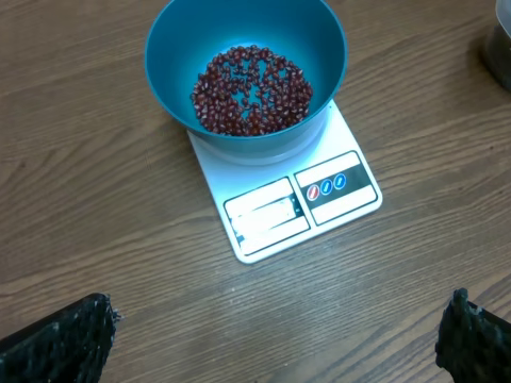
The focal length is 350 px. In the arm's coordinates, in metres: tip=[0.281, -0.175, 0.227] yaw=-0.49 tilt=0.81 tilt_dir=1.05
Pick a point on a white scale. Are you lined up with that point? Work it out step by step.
White scale: pixel (292, 193)
Spot straight below the gripper: (272, 319)
Error right in the picture ~ 0.017 m
Error up in the picture ~ 0.113 m
Picture right, in the arm's axes = (cos(yaw), sin(yaw)) = (cos(-0.49), sin(-0.49)) = (0.882, -0.471)
Picture up, in the arm's axes = (-sin(yaw), cos(yaw)) = (0.471, 0.882)
Move = error right * picture right + error up * picture up = 0.017 * (0.882, -0.471) + 0.113 * (0.471, 0.882) = (0.068, 0.092) m
Goal = tip + move = (0.281, -0.175) + (0.068, 0.092) = (0.349, -0.083) m
Distance to move = sqrt(0.068**2 + 0.092**2) = 0.114 m
Lined up (within 0.02 m)? 0.114 >= 0.02, so no
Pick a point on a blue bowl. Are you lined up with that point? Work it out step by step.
Blue bowl: pixel (201, 27)
Spot straight below the gripper: (272, 319)
Error right in the picture ~ -0.073 m
Error up in the picture ~ 0.262 m
Picture right, in the arm's axes = (cos(yaw), sin(yaw)) = (cos(-0.49), sin(-0.49)) = (0.882, -0.471)
Picture up, in the arm's axes = (-sin(yaw), cos(yaw)) = (0.471, 0.882)
Move = error right * picture right + error up * picture up = -0.073 * (0.882, -0.471) + 0.262 * (0.471, 0.882) = (0.059, 0.265) m
Goal = tip + move = (0.281, -0.175) + (0.059, 0.265) = (0.340, 0.090) m
Distance to move = sqrt(0.059**2 + 0.265**2) = 0.271 m
Lined up (within 0.02 m)? 0.271 >= 0.02, so no
